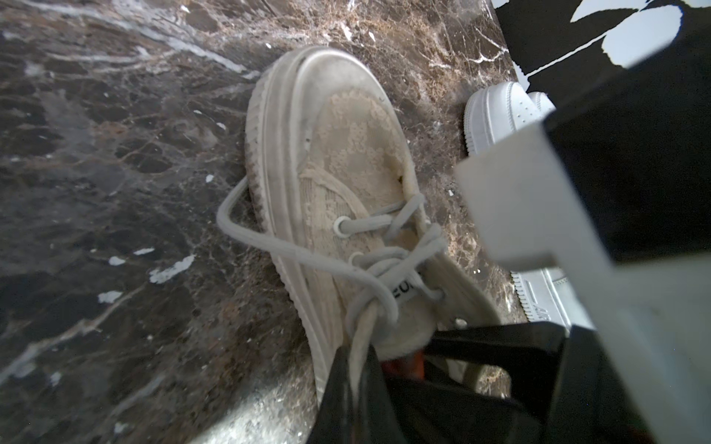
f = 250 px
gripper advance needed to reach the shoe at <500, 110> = 22.4 cm
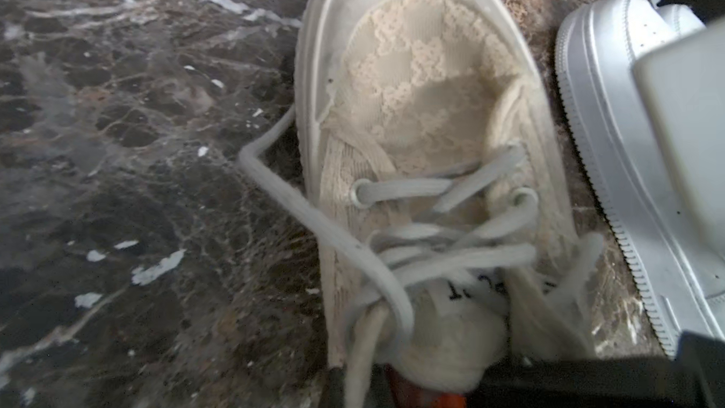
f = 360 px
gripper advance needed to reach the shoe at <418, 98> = 7.0 cm
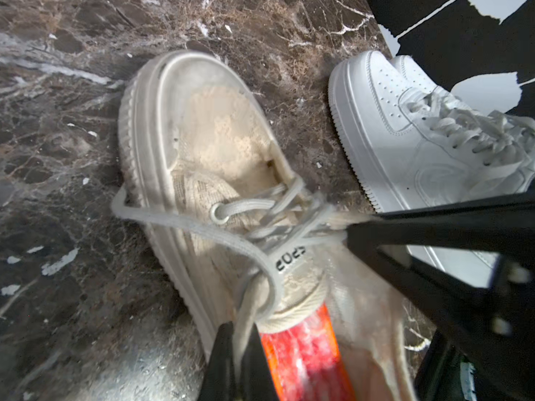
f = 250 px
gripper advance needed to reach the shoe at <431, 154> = 17.4 cm
